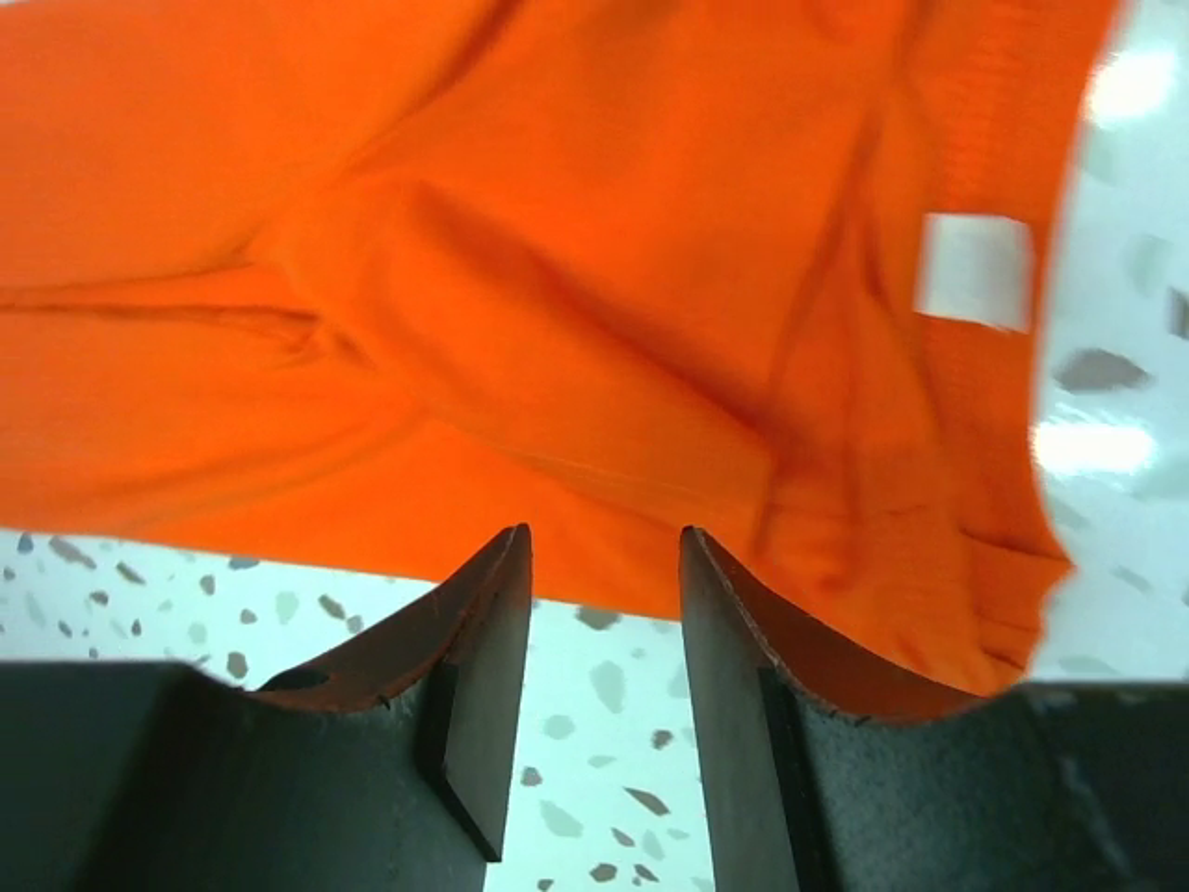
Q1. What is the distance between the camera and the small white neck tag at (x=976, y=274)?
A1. Its depth is about 18.6 cm.

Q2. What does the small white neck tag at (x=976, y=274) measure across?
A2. My estimate is 2.7 cm.

